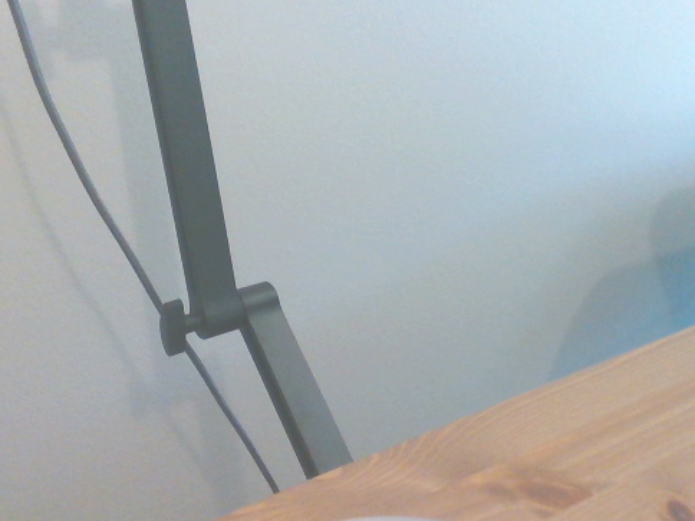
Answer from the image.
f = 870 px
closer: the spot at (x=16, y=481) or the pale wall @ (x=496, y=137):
spot at (x=16, y=481)
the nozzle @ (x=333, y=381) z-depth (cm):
No nozzle in view
